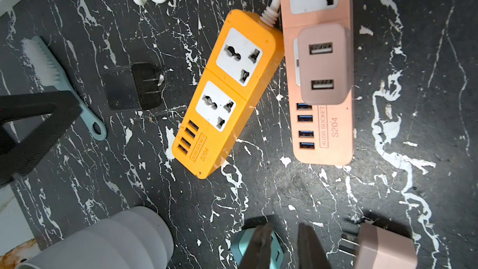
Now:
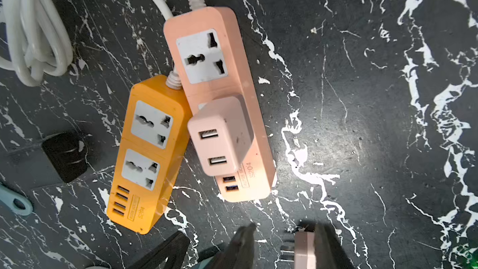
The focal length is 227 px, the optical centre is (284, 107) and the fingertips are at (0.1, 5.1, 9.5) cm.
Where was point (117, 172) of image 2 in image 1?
[191, 106]
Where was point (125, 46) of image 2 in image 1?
out of view
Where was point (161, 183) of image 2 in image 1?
[232, 126]
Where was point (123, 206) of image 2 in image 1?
[189, 143]
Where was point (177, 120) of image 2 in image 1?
[266, 55]
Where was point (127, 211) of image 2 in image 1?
[191, 150]
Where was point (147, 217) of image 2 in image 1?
[208, 161]
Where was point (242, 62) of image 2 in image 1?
out of view
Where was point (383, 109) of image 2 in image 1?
out of view
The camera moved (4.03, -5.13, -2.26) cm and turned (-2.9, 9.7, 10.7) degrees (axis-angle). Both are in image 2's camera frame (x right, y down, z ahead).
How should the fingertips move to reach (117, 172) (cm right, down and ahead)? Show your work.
Same point in image 1: (191, 106)
Lens distortion: small, but non-square pixels can throw off triangulation
Depth by eye ~ 21.9 cm
Right of the camera ~ -16.2 cm
Down from the camera ~ 5.8 cm
Offset = (right, down, depth) - fingertips = (-16.2, 5.8, 21.9) - (0.1, 5.1, 9.5) = (-16.3, 0.7, 12.4) cm
Is that point where the fingertips would close? no
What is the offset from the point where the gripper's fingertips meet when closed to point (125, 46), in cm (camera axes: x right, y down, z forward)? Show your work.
Same point in image 1: out of view, so can't triangulate
Depth by eye ~ 21.0 cm
Right of the camera ~ -14.8 cm
Down from the camera ~ -5.3 cm
Offset = (right, down, depth) - fingertips = (-14.8, -5.3, 21.0) - (0.1, 5.1, 9.5) = (-14.9, -10.4, 11.5) cm
Is that point where the fingertips would close? no
